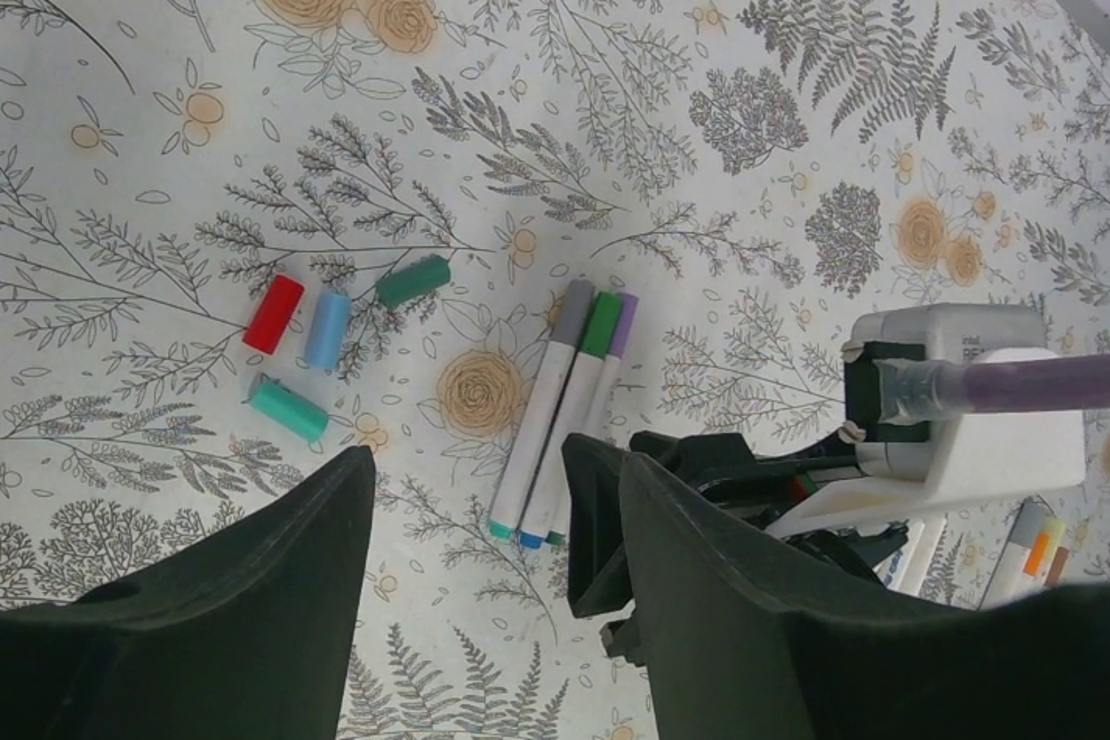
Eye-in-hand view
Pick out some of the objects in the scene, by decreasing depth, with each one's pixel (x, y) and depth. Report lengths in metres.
1. white marker: [1004, 584]; 0.440 m
2. green marker cap: [607, 307]; 0.308 m
3. white marker: [519, 474]; 0.304 m
4. blue marker cap: [332, 313]; 0.267 m
5. teal marker cap: [304, 418]; 0.265 m
6. red marker cap: [284, 295]; 0.260 m

